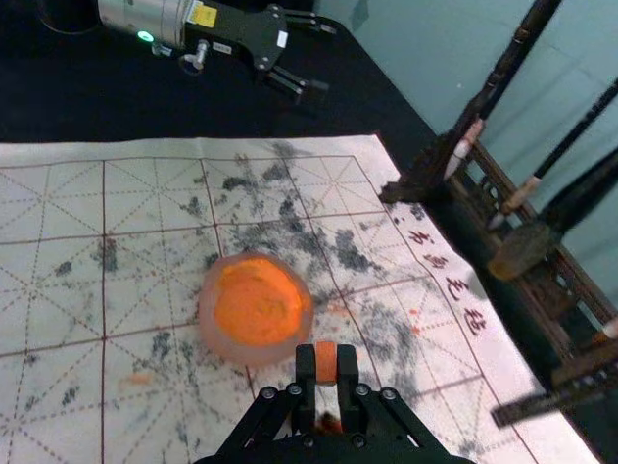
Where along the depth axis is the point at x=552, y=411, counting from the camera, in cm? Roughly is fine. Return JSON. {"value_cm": 29}
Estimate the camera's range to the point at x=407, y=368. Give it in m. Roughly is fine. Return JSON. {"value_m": 0.32}
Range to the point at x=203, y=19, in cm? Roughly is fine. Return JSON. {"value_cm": 36}
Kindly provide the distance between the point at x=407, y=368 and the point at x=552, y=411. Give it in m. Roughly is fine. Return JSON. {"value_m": 0.11}
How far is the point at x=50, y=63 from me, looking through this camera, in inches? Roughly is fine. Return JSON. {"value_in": 19}
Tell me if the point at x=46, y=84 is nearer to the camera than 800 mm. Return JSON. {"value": true}
